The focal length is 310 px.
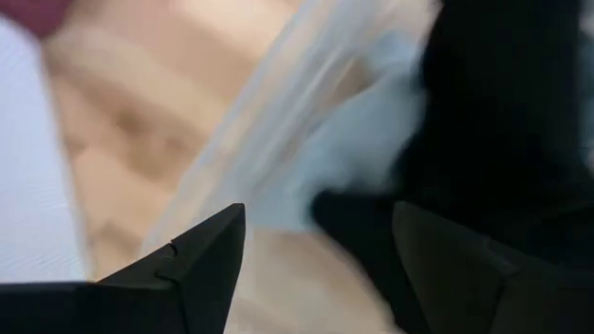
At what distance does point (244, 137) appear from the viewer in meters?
0.256

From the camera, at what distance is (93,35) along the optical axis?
249mm

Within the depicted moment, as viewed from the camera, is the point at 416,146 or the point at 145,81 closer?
the point at 416,146

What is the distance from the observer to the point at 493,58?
0.165 metres

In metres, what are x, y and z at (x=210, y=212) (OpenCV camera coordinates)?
(-0.073, 0.038, 0.259)

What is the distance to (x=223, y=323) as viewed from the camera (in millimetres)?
83

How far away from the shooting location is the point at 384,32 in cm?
25.2

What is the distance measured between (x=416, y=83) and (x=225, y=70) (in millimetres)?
150

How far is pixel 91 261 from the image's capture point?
0.844 ft

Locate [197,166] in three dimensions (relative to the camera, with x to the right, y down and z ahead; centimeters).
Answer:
(-8.2, 0.0, 25.7)

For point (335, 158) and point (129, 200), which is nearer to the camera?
point (335, 158)

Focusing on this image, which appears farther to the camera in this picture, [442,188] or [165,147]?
[165,147]

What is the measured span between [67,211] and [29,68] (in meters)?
0.111

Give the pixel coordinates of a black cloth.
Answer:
[497,120]

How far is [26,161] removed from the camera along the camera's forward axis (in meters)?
0.228

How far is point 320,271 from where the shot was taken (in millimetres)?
261

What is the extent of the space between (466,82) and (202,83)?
0.192 meters

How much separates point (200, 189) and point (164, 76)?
0.319 ft
